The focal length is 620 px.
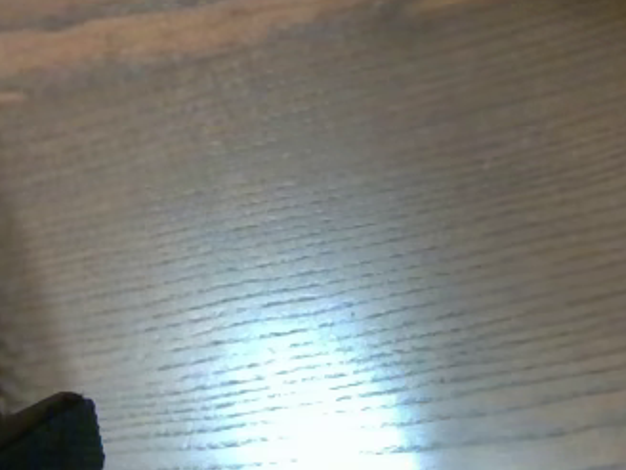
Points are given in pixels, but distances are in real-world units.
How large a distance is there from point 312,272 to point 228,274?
31 mm

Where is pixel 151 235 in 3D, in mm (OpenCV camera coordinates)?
(-59, 0, 237)

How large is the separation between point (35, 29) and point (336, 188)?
0.390ft

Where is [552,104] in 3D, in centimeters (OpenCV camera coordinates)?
(8.2, -4.5, 20.3)

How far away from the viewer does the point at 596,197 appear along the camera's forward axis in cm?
20.8

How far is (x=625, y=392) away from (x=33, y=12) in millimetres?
254

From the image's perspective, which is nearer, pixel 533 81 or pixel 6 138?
pixel 533 81

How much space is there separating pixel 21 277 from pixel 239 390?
0.09 meters

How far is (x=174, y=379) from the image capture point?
0.818ft

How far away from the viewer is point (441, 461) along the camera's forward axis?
0.24 metres

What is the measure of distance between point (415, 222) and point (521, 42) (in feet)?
0.23

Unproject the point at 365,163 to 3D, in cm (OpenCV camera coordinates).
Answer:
(1.9, -2.5, 21.8)

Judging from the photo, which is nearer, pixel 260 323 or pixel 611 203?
pixel 611 203

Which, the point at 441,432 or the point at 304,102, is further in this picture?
the point at 441,432

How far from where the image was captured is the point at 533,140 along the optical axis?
20.7 centimetres

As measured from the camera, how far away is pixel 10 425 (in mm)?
89

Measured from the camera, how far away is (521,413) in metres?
0.23

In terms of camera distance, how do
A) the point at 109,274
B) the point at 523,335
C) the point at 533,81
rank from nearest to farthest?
the point at 533,81
the point at 523,335
the point at 109,274

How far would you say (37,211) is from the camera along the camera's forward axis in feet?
0.79

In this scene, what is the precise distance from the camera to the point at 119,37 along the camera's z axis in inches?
8.73

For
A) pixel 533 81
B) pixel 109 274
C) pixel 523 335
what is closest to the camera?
pixel 533 81

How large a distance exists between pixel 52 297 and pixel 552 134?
0.20 meters

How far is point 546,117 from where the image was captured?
20.4cm
